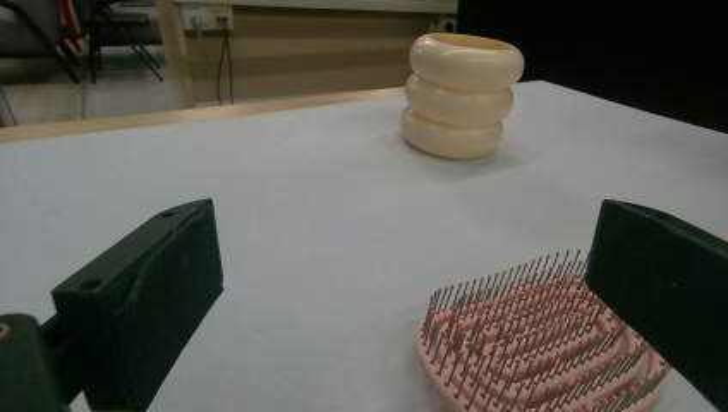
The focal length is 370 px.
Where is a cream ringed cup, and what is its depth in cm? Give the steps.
Pixel: (461, 93)
Edges: (406, 86), (510, 106)
Size in pixels = sqrt((510 - 406)^2 + (106 - 86)^2) = 106 px
Actual size ≈ 9.8 cm
Distance = focal length * actual size / size in pixels = 370 * 9.8 / 106 = 34.2 cm
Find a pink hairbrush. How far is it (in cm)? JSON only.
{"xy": [539, 342], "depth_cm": 16.7}
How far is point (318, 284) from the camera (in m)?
0.210
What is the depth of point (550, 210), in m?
0.299
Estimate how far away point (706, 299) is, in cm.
6.9
